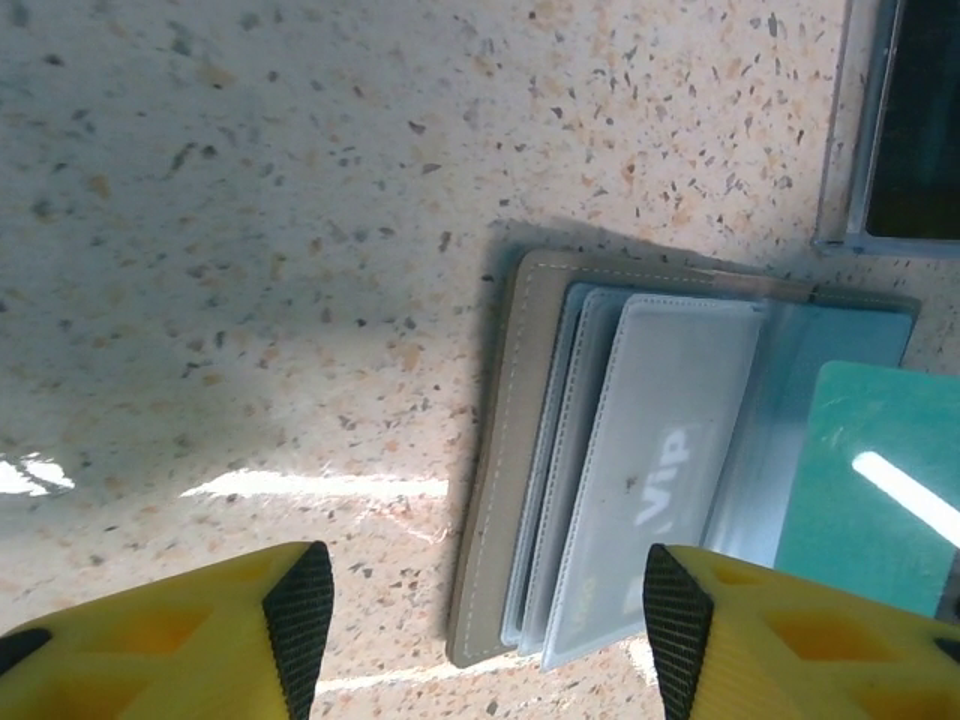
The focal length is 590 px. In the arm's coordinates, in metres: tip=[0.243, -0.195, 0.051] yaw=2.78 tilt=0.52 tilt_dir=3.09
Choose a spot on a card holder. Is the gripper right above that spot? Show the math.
Card holder: pixel (681, 359)
Where the gripper would land: (398, 464)
Error right in the image: about 0.067 m
Error up in the image: about 0.018 m
Image right, in the arm's axes = (cos(yaw), sin(yaw)) = (cos(2.78), sin(2.78)) = (-0.935, 0.354)
Image up, in the arm's axes = (-sin(yaw), cos(yaw)) = (-0.354, -0.935)
Move = error right * image right + error up * image up = 0.067 * (-0.935, 0.354) + 0.018 * (-0.354, -0.935) = (-0.069, 0.007) m
Goal = tip + move = (0.243, -0.195) + (-0.069, 0.007) = (0.174, -0.188) m
Distance to move = sqrt((-0.069)^2 + 0.007^2) = 0.069 m
Lined up (within 0.02 m)? 0.069 >= 0.02, so no
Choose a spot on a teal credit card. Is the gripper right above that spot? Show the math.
Teal credit card: pixel (872, 528)
Where the gripper would land: (398, 464)
Error right in the image: about 0.098 m
Error up in the image: about -0.020 m
Image right, in the arm's axes = (cos(yaw), sin(yaw)) = (cos(2.78), sin(2.78)) = (-0.935, 0.354)
Image up, in the arm's axes = (-sin(yaw), cos(yaw)) = (-0.354, -0.935)
Move = error right * image right + error up * image up = 0.098 * (-0.935, 0.354) + (-0.020) * (-0.354, -0.935) = (-0.085, 0.053) m
Goal = tip + move = (0.243, -0.195) + (-0.085, 0.053) = (0.158, -0.142) m
Distance to move = sqrt((-0.085)^2 + 0.053^2) = 0.100 m
Lined up (within 0.02 m)? 0.100 >= 0.02, so no
